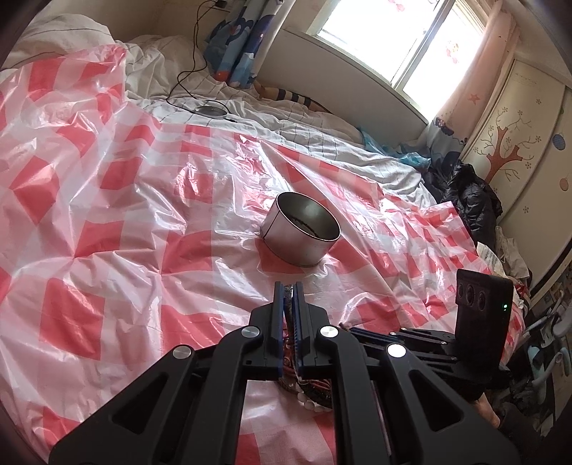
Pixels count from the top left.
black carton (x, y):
no black carton in view
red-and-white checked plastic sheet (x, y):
(108, 215)
